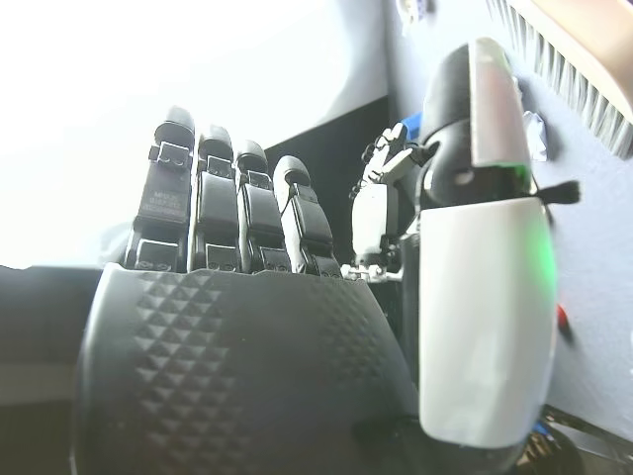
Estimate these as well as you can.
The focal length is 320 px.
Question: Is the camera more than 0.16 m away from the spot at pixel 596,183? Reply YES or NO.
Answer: YES

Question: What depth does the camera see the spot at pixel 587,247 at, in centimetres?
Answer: 26.7

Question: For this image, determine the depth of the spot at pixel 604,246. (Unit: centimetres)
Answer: 24.7

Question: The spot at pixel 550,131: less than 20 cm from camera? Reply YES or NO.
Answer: NO

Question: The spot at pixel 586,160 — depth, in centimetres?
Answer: 22.7

